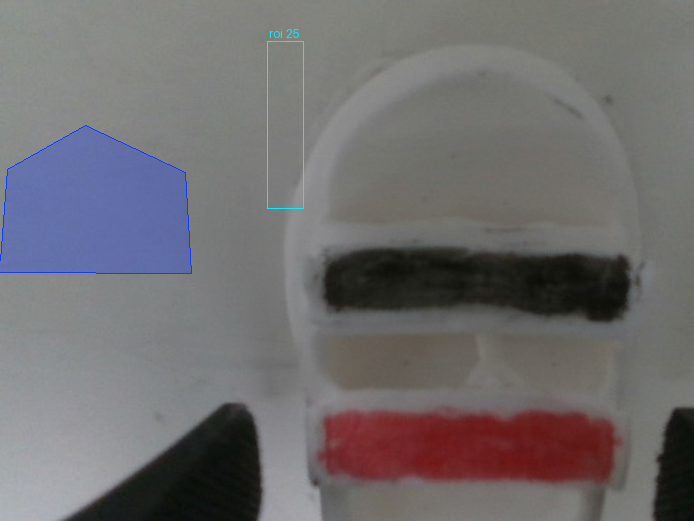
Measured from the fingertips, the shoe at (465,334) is 1in away.
